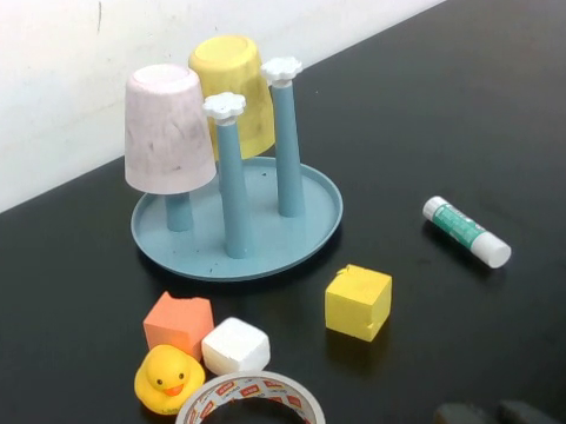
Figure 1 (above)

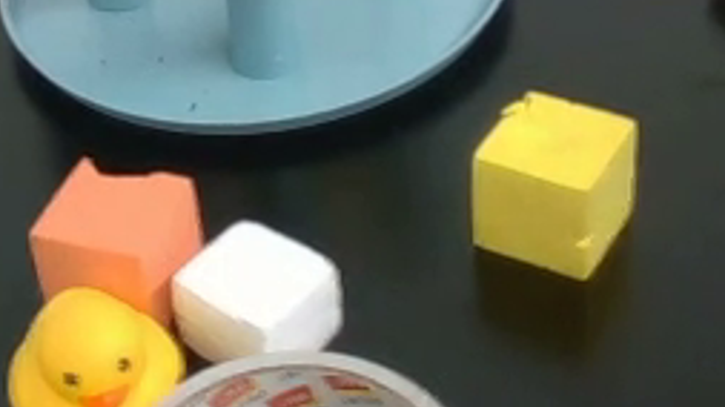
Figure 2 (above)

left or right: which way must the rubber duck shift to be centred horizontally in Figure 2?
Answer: right
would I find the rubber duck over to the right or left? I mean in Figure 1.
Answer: left
